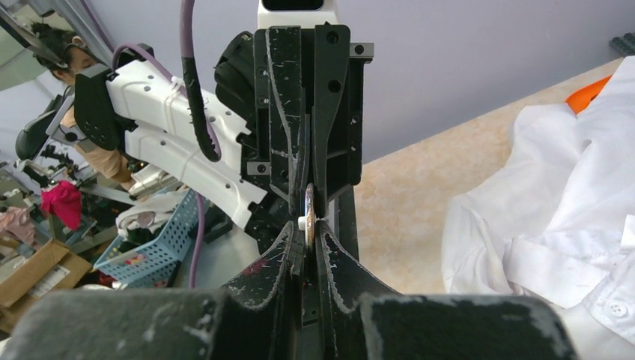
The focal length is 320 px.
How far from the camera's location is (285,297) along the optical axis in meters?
0.079

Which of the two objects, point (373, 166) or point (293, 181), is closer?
point (293, 181)

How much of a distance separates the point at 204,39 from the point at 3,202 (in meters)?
2.950

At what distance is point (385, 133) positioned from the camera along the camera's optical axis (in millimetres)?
722

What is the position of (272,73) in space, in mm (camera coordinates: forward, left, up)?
(189, 27, 64)

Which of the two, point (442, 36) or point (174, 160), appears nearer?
point (174, 160)

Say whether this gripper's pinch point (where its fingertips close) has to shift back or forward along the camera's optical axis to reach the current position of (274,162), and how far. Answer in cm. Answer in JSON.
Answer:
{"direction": "forward", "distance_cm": 6.4}

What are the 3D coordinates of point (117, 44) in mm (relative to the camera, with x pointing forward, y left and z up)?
(656, 411, 281)

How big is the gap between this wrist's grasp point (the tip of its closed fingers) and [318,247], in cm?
3.3

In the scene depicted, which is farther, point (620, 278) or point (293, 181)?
point (620, 278)

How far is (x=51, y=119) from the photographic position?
573 mm

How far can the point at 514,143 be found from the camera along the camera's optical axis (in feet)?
1.471

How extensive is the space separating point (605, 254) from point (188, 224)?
0.740 metres

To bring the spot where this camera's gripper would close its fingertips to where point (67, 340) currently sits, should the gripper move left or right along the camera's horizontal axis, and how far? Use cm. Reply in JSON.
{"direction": "left", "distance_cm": 2.0}

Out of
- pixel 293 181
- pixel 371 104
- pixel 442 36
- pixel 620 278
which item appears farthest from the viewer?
pixel 371 104

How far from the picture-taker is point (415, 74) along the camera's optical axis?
0.649m

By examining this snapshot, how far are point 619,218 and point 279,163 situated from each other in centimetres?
33.8

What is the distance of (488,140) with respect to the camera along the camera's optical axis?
55.3cm

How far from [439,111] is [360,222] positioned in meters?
0.317

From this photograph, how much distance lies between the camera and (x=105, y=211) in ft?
9.578

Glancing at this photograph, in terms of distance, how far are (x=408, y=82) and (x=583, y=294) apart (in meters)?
0.487

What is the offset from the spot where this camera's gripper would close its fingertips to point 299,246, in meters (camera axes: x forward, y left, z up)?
(-0.026, 0.003, -0.004)

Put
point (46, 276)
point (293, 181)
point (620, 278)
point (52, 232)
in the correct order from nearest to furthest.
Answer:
point (293, 181), point (620, 278), point (46, 276), point (52, 232)

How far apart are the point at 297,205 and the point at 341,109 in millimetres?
87

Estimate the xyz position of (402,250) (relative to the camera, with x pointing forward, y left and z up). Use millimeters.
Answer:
(460, -120, -96)

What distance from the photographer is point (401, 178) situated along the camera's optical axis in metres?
0.589

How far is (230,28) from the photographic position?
61.2 cm
